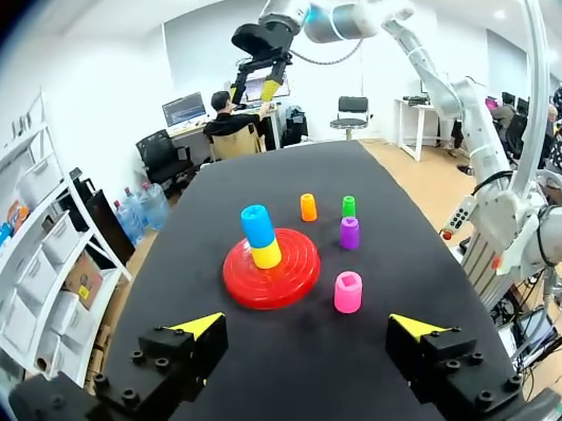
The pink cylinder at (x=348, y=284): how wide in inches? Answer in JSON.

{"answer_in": 1.4}

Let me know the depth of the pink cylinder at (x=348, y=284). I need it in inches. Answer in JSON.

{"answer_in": 11.8}

